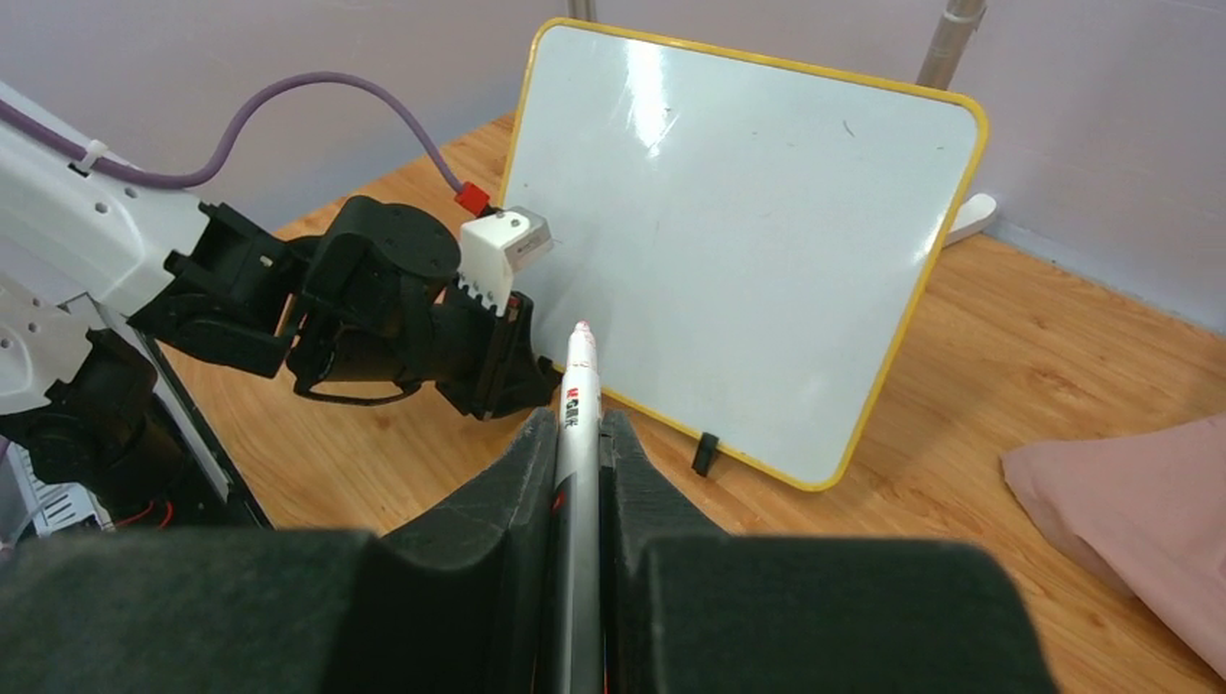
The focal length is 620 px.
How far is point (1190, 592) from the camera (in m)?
0.38
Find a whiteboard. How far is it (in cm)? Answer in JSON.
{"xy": [742, 181], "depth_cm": 44.5}
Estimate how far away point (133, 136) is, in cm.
63.5
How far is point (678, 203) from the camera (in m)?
0.47
